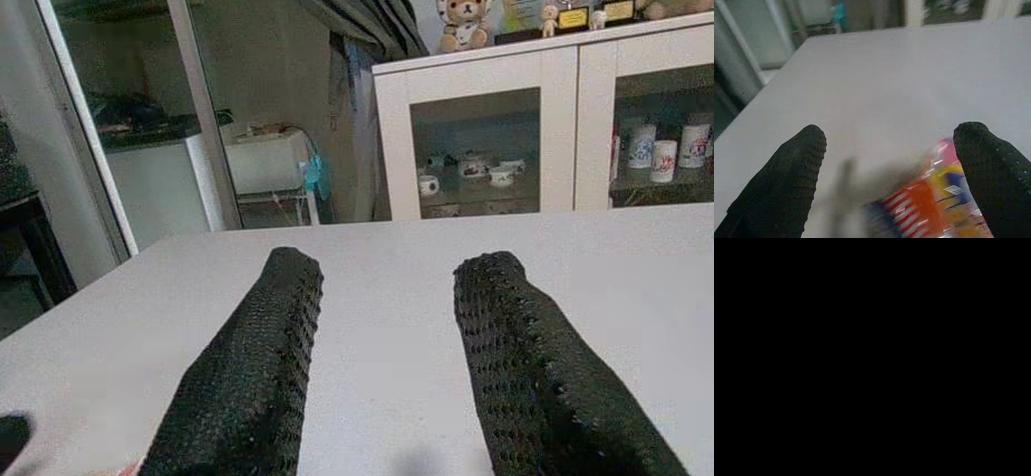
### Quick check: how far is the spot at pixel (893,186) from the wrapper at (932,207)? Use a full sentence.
distance from the spot at pixel (893,186) to the wrapper at (932,207) is roughly 0.046 m

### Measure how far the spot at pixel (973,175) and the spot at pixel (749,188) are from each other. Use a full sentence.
The direct distance between the spot at pixel (973,175) and the spot at pixel (749,188) works out to 0.083 m.

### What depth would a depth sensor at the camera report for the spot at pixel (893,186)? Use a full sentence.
From where the picture was taken, the spot at pixel (893,186) is about 0.174 m away.

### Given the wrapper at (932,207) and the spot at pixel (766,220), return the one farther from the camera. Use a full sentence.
When the wrapper at (932,207) and the spot at pixel (766,220) are compared by camera distance, the farther is the wrapper at (932,207).

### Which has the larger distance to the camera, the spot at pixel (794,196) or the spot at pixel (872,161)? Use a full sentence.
Of the spot at pixel (794,196) and the spot at pixel (872,161), the one sitting further away is the spot at pixel (872,161).

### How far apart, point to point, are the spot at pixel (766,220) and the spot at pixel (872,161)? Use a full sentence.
The spot at pixel (766,220) and the spot at pixel (872,161) sit about 0.143 m from each other.

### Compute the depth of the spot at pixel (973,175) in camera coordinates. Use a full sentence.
The spot at pixel (973,175) has a depth from the camera of 0.083 m.

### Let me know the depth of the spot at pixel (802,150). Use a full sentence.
From the look of it, the spot at pixel (802,150) is 0.076 m from the camera.

